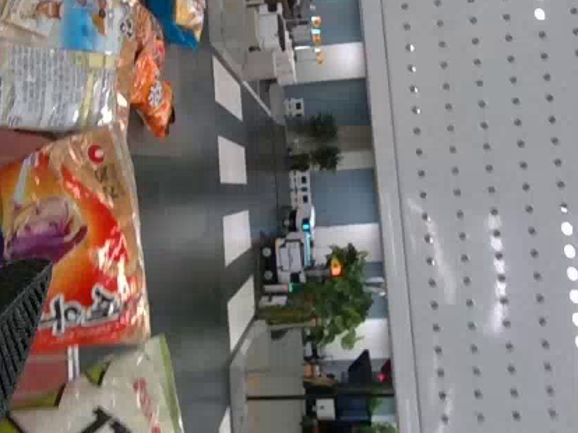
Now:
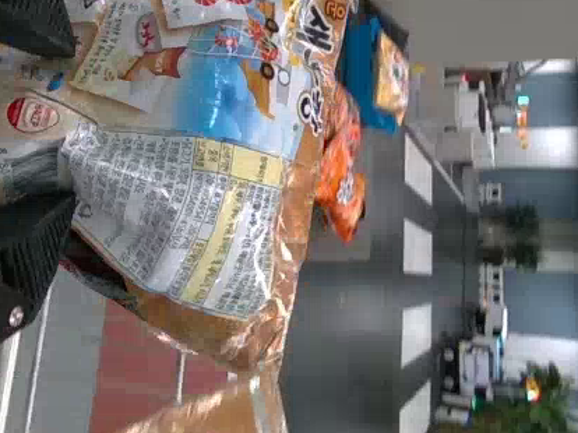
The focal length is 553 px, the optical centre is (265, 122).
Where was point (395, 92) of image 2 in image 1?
[192, 11]
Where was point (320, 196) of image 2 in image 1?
[134, 99]
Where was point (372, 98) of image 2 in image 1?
[172, 17]
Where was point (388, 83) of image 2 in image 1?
[185, 2]
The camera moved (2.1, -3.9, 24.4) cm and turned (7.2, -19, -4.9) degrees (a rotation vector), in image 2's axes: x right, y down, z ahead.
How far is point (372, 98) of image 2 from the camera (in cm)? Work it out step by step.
Same point in image 1: (172, 17)
Lens distortion: small
Without the rotation = (172, 17) rotated by (-7.2, 19, 4.9) degrees = (363, 89)
Disparity in x = 363 - 372 = -9 px, too small to triangulate
Depth ≈ 136.7 cm
